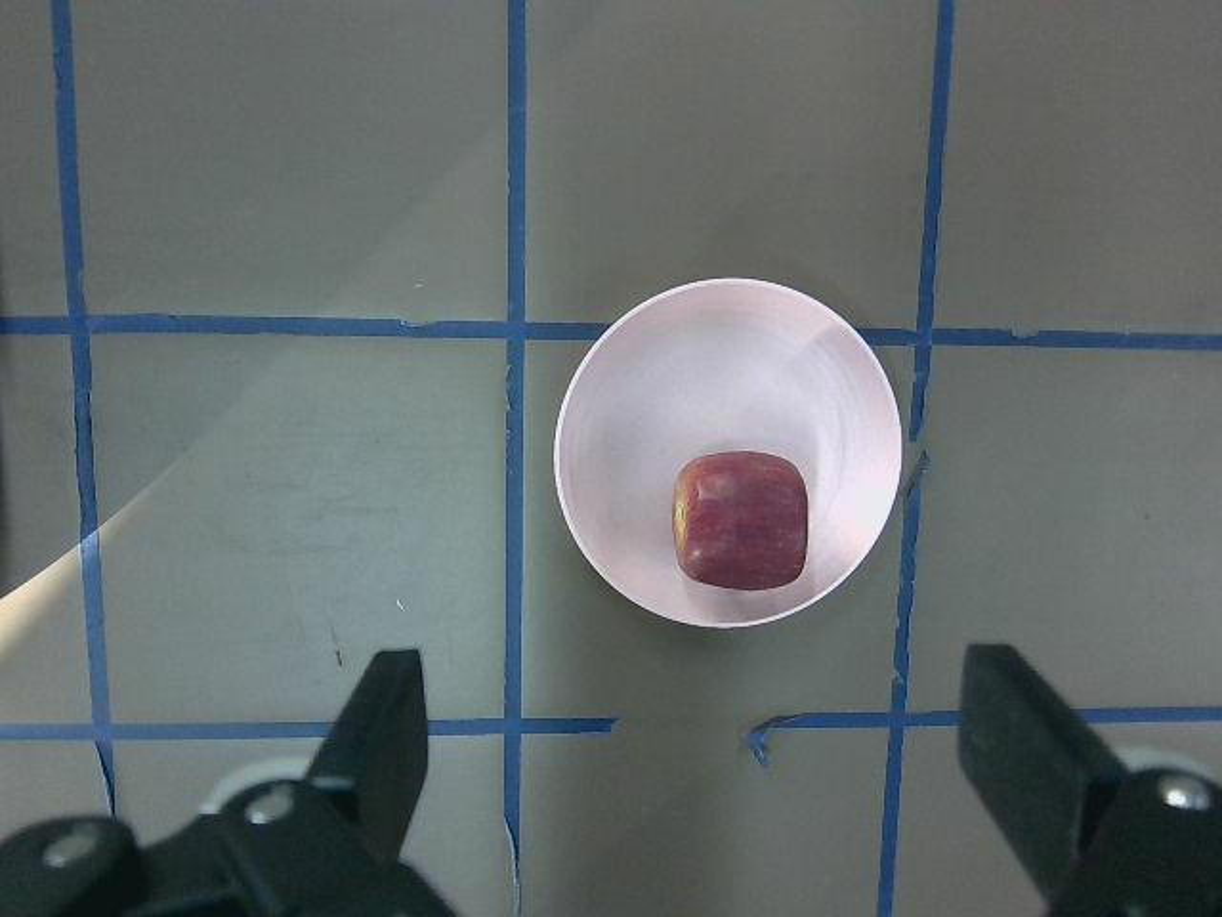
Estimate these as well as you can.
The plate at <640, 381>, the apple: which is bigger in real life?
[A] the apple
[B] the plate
[B] the plate

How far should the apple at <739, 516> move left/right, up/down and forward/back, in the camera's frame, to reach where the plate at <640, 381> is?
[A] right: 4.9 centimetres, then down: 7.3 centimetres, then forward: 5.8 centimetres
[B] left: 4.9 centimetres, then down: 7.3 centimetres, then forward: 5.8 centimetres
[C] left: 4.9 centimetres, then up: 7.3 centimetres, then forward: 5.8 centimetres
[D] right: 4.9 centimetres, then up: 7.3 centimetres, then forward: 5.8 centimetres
[C] left: 4.9 centimetres, then up: 7.3 centimetres, then forward: 5.8 centimetres

